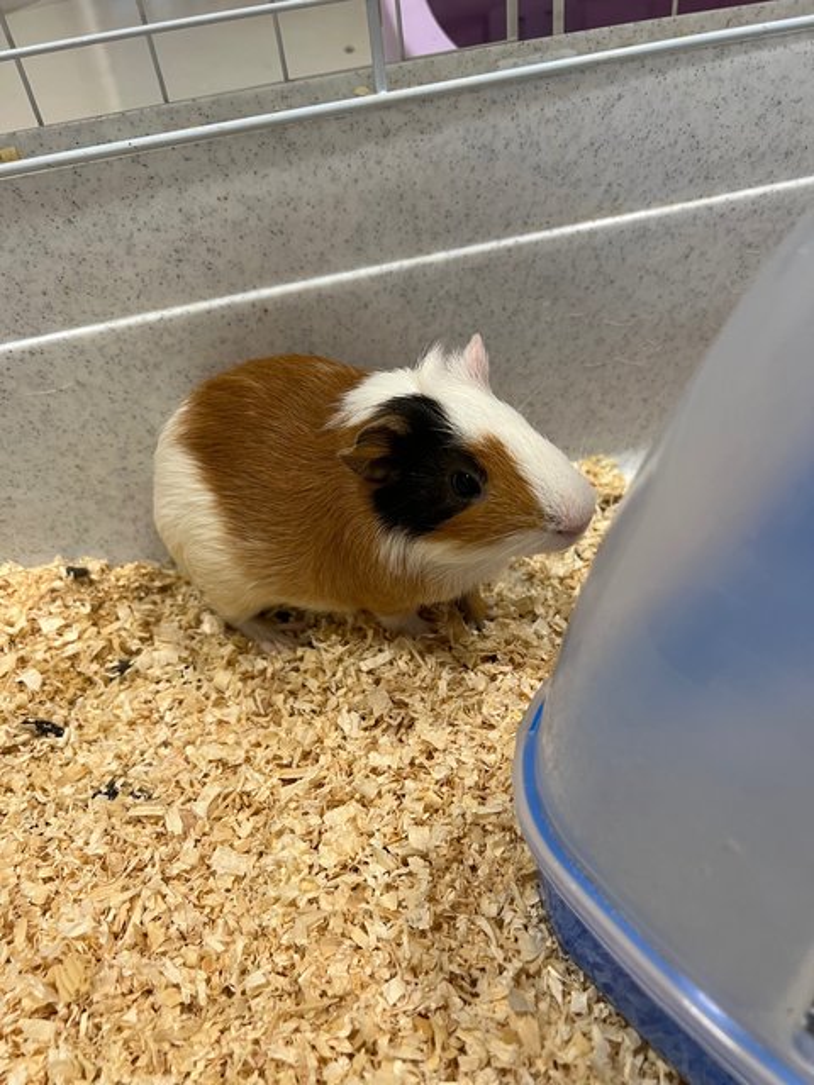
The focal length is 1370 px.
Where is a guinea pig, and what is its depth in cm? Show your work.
Position in the image: (358, 489)
Edge pixels: (155, 495), (589, 485)
Size in the image = √((589 − 155)² + (495 − 485)²) = 434 px
True size ≈ 18.0 cm
Distance = focal length × true size / size in the image = 1370 × 18.0 / 434 = 56.8 cm
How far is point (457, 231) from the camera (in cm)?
59.4
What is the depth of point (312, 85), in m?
0.561
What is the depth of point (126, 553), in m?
0.663
